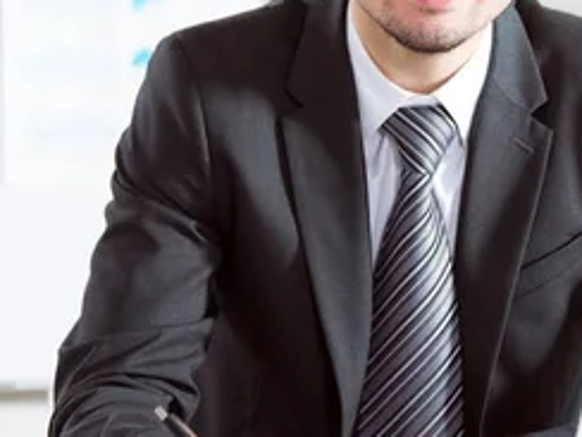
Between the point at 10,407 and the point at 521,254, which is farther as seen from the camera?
the point at 10,407

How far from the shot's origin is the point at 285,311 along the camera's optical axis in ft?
6.37

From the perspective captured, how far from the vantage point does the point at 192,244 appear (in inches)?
75.2

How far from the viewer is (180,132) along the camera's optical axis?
1.95 m

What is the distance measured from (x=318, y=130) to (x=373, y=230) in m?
0.11

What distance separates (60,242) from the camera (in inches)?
121

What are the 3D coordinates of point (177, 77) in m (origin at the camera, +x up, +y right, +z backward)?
(0.14, -0.11, -1.98)

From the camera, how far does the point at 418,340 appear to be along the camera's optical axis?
1920 mm

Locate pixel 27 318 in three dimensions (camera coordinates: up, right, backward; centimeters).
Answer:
(-15, -40, -309)

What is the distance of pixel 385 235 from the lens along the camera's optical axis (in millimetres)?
1939

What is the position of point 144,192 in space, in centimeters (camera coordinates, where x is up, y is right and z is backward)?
(3, -14, -195)

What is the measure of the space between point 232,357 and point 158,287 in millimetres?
186

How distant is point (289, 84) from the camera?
6.49 ft

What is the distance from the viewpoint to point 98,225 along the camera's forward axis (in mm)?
3078

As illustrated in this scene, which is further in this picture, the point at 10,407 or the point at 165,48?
the point at 10,407

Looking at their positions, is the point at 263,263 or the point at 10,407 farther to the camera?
the point at 10,407

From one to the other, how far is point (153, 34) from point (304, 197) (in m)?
1.17

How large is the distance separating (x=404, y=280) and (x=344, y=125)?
0.53ft

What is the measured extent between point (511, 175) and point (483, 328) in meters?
0.15

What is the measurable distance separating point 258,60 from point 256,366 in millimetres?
299

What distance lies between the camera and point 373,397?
6.34ft
